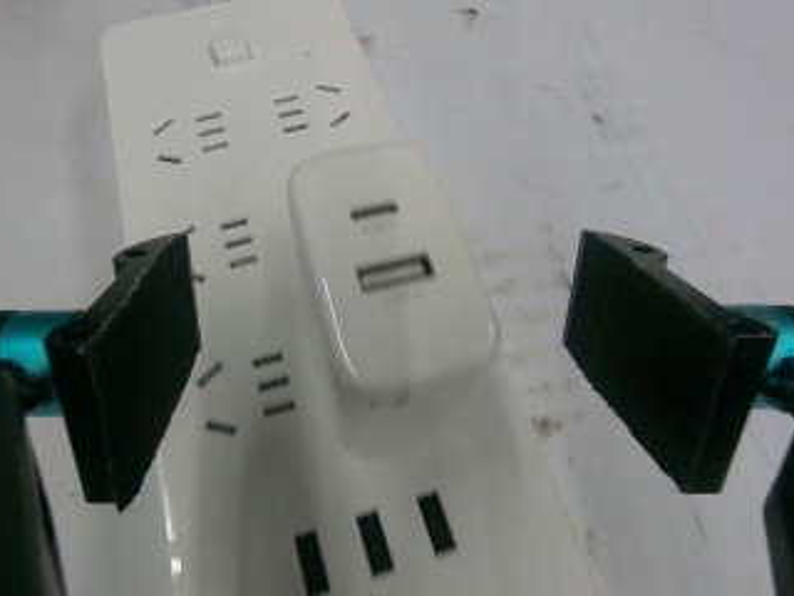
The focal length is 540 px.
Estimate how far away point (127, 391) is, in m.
0.08
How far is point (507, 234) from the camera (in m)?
0.18
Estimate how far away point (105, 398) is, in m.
0.07
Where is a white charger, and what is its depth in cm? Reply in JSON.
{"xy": [388, 266], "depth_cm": 8.8}
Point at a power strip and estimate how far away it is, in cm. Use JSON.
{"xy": [326, 502], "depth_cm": 11.8}
